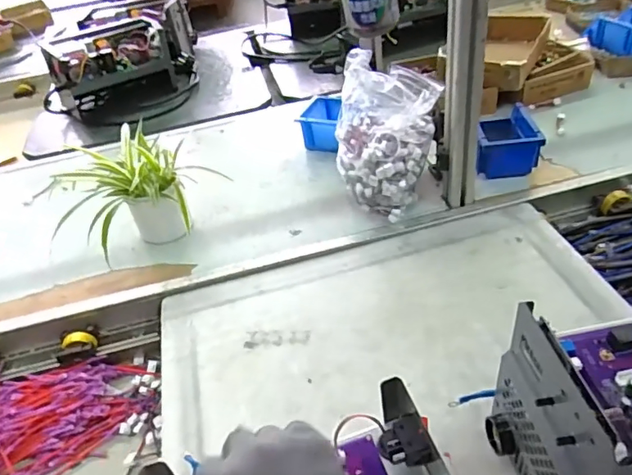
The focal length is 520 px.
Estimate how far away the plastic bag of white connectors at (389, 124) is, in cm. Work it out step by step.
Edges: (400, 66), (368, 209)
Actual size ≈ 23.8 cm
Size in the image = sqrt((400 - 368)^2 + (209 - 66)^2) = 147 px
Depth = focal length * actual size / size in the image = 520 * 23.8 / 147 = 84.2 cm
